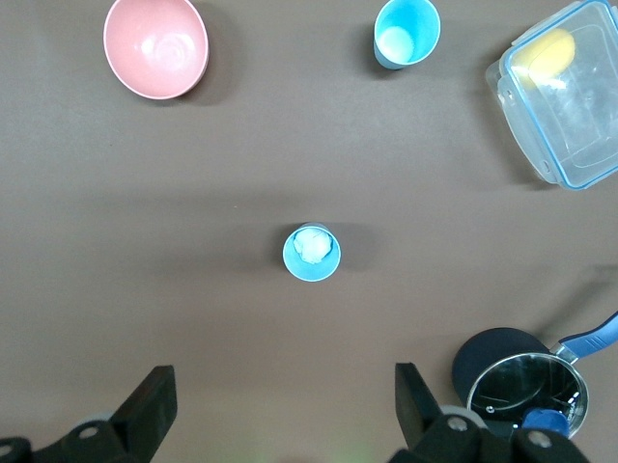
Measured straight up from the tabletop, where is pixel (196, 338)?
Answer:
0.0 inches.
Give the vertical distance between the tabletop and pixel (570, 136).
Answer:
2.0 inches.
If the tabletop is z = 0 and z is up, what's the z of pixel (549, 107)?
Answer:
2.1 inches.
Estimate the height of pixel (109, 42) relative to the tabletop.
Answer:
1.8 inches.
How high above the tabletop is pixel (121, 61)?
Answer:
1.5 inches.
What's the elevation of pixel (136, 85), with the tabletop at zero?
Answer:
1.4 inches.
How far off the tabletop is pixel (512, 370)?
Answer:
2.0 inches.
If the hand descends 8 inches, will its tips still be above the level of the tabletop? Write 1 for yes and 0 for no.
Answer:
1.
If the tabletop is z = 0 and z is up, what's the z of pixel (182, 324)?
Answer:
0.0 inches.
